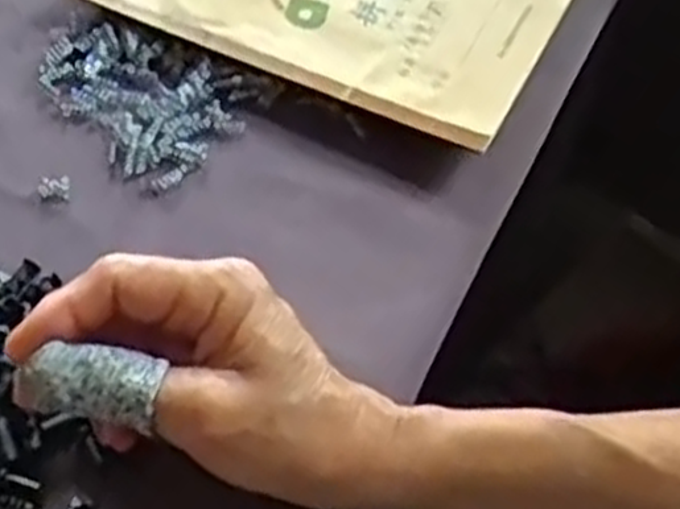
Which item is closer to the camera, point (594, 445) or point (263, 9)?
point (594, 445)

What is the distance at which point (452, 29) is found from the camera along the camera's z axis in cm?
47.8

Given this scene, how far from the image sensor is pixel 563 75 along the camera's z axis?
0.473 metres

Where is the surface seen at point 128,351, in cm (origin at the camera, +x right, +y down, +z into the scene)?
(-6.6, 3.0, 31.9)

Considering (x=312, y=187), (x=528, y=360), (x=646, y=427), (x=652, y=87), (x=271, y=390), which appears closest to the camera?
(x=271, y=390)

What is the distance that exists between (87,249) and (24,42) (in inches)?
4.90

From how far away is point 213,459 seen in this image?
0.315 m

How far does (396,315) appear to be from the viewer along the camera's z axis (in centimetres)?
42.2

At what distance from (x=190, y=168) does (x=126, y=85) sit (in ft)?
0.183

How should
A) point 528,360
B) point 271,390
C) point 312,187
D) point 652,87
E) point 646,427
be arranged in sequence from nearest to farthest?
1. point 271,390
2. point 646,427
3. point 312,187
4. point 652,87
5. point 528,360

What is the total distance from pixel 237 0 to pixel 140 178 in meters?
0.102

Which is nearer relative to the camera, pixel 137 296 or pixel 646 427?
pixel 137 296

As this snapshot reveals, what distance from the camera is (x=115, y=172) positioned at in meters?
0.442

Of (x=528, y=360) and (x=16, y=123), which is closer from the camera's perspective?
(x=16, y=123)

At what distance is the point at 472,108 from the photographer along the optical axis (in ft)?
1.487

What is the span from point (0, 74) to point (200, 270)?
0.670 feet

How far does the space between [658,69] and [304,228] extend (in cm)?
24.6

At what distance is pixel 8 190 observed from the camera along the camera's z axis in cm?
43.6

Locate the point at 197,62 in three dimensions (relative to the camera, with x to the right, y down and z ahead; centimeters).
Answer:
(-6.4, -8.7, 46.9)

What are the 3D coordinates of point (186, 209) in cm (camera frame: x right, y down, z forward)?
(-6.4, -1.9, 43.4)

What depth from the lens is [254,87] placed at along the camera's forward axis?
463 mm

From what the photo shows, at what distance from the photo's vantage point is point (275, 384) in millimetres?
316

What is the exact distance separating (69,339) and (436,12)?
25.0cm
